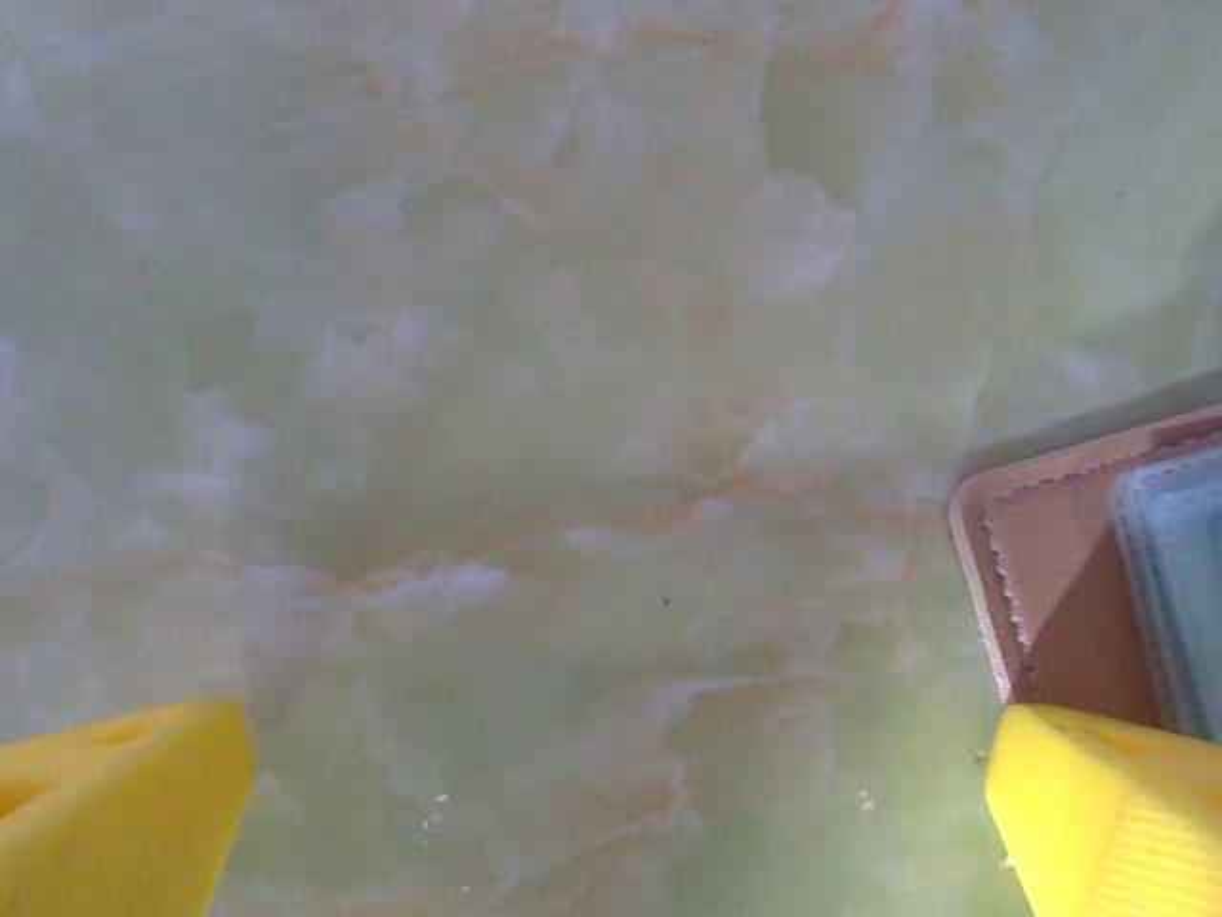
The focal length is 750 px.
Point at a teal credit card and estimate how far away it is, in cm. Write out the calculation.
Pixel: (1169, 501)
Endpoints: (1166, 461), (1166, 721)
Size in the image = 721 − 461 = 260 px
Actual size ≈ 3.2 cm
Depth = focal length × actual size ÷ size in the image = 750 × 3.2 ÷ 260 = 9.2 cm
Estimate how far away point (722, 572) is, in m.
0.09
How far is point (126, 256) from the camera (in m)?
0.10
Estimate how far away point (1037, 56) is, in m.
0.09
